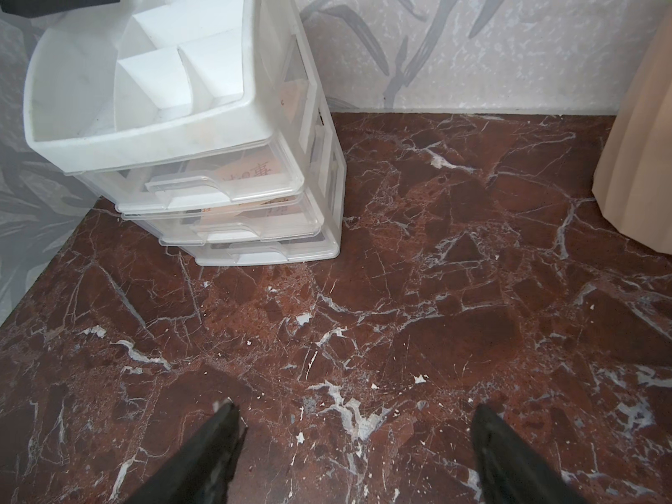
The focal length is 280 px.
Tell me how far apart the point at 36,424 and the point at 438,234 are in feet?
1.974

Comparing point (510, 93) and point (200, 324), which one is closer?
point (200, 324)

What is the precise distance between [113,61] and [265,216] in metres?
0.219

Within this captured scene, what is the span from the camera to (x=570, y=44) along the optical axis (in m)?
0.367

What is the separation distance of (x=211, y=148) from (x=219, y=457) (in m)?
0.226

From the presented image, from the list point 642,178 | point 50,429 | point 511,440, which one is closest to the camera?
point 511,440

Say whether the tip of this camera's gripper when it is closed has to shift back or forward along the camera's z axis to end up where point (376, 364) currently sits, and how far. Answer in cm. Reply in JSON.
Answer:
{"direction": "forward", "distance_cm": 22.7}

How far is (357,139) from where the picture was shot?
496 mm

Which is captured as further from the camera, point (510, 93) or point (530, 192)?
point (510, 93)

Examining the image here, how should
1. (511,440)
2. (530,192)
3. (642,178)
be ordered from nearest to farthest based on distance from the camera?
(511,440), (642,178), (530,192)

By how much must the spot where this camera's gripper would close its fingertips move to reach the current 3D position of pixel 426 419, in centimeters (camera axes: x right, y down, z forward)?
(8.7, 10.8, 18.9)

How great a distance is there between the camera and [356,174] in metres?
0.461

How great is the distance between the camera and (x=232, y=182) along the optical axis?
301mm

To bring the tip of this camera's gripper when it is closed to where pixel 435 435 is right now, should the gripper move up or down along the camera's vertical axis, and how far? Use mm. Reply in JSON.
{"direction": "down", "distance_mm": 120}

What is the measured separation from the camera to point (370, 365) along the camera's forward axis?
0.324 metres

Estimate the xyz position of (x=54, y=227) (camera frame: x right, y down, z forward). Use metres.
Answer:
(-0.581, -0.047, 0.621)

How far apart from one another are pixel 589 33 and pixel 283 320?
1.742 ft

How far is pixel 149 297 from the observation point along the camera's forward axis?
0.462 m

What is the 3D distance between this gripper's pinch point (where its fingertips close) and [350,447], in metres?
0.242

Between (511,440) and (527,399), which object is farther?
(527,399)

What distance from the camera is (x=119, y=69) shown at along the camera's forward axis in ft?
1.005

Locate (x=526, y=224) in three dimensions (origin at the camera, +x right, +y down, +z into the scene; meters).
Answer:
(0.241, -0.033, 0.345)

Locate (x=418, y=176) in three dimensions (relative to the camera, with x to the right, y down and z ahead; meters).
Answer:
(0.125, -0.107, 0.424)

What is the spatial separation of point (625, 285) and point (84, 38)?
61.3cm

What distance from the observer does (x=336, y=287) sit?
380 millimetres

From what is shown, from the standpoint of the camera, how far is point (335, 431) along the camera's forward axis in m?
0.304
